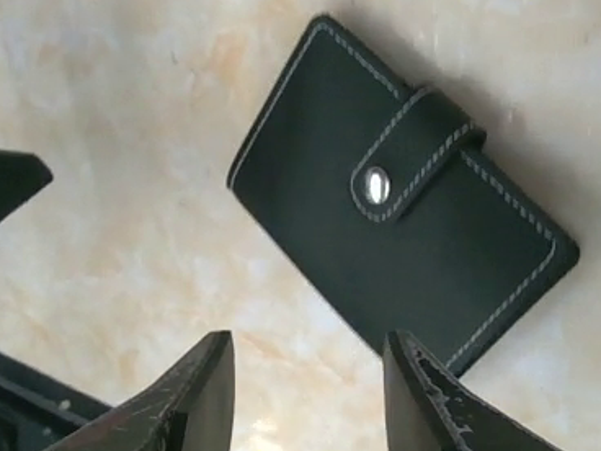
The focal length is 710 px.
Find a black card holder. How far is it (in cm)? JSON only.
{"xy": [420, 241], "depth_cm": 20.7}
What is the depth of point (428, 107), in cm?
19.7
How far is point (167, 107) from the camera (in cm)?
28.5
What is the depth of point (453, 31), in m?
0.204
